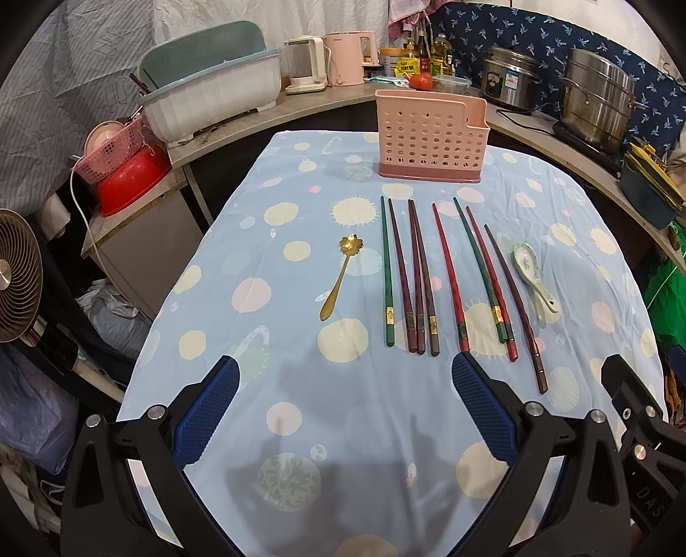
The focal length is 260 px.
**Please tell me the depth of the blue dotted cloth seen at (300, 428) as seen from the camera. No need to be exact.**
187 mm

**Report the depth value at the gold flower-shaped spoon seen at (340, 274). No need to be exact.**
295 mm

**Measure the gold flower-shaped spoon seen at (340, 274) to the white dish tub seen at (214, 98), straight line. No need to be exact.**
596 mm

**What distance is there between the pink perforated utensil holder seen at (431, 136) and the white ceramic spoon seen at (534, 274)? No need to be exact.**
254 mm

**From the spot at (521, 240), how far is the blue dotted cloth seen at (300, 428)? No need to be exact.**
352 mm

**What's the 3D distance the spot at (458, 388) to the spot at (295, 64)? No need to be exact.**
1082 mm

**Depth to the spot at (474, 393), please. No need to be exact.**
86 mm

